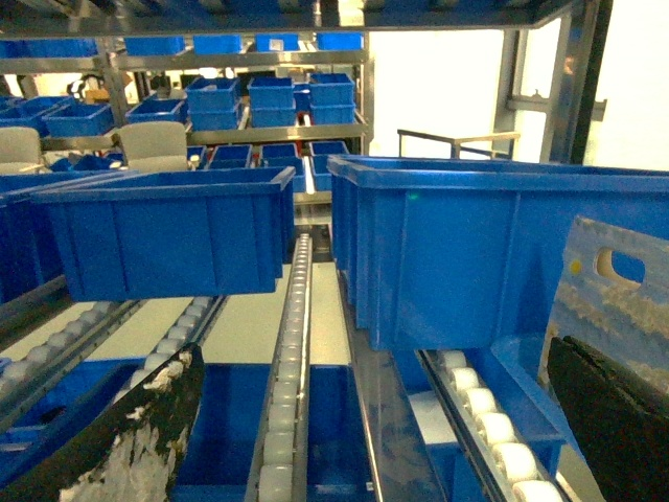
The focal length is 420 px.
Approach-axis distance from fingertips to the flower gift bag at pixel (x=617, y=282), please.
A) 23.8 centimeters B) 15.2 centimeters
B) 15.2 centimeters
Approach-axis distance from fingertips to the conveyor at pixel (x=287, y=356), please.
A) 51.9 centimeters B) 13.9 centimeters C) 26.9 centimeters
C) 26.9 centimeters
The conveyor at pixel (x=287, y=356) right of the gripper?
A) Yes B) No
B) No
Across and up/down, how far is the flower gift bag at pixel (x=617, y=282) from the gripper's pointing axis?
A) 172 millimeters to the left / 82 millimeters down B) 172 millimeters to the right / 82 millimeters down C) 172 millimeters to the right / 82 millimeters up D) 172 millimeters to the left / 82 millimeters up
B) 172 millimeters to the right / 82 millimeters down
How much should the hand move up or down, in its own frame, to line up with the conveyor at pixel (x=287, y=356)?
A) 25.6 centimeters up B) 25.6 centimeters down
B) 25.6 centimeters down
